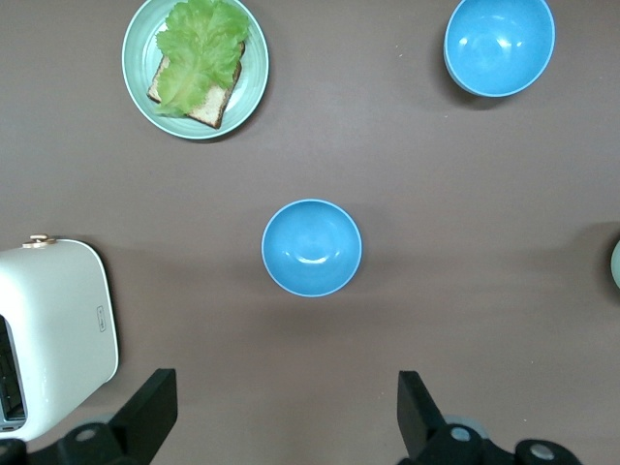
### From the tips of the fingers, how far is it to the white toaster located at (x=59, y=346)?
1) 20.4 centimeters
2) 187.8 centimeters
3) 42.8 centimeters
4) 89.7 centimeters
3

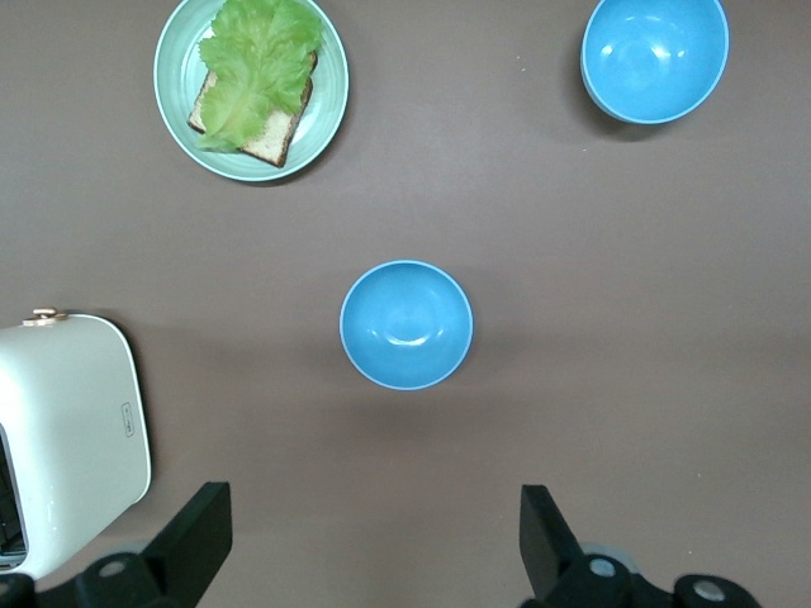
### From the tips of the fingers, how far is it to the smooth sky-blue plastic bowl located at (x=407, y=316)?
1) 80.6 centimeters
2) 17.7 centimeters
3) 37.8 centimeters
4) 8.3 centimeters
3

